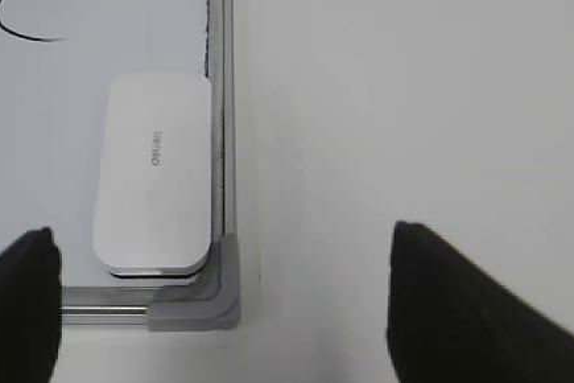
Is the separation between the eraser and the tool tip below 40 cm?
yes
